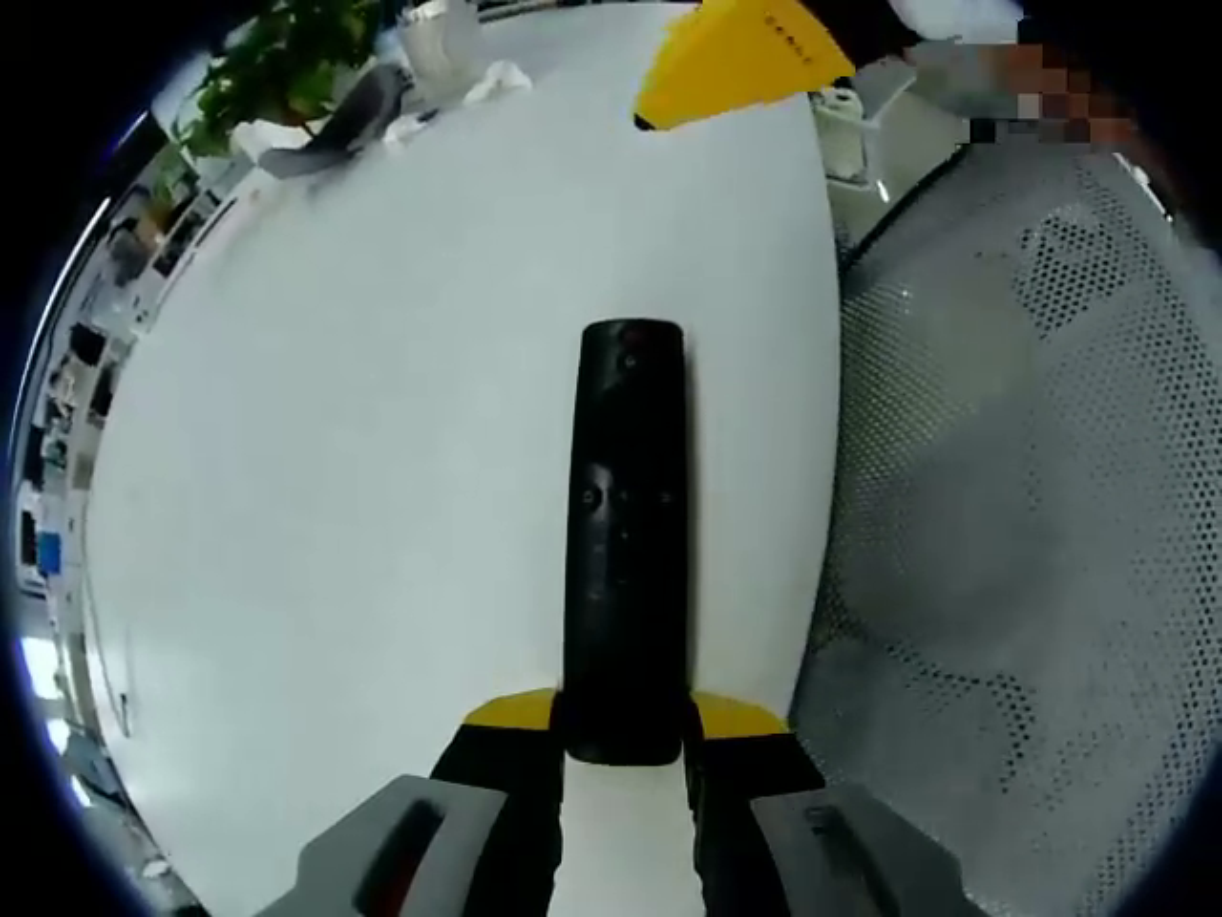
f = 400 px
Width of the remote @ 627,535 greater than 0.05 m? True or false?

False

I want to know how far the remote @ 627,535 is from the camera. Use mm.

115 mm

